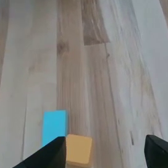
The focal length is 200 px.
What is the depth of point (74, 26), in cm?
32.8
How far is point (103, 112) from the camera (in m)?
0.262
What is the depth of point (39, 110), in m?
0.273
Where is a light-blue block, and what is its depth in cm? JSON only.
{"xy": [54, 126], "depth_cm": 24.4}
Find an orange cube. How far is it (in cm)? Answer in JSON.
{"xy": [78, 151], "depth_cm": 21.4}
